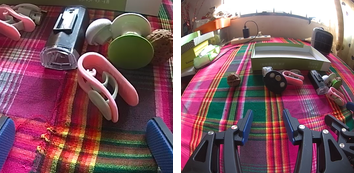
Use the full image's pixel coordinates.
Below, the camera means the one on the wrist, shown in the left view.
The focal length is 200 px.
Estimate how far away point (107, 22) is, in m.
0.157
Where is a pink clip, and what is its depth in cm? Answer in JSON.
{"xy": [7, 20], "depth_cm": 18.0}
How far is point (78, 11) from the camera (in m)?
0.172
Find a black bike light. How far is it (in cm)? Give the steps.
Position in the image: (66, 40)
Edges: (51, 34), (81, 41)
Span in the image = √((81 − 51)² + (41 − 34)²) = 31 px
Real span ≈ 2.4 cm
Distance from the camera = focal length × real span ÷ span in the image = 200 × 2.4 ÷ 31 = 15.5 cm
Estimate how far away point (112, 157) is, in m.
0.108
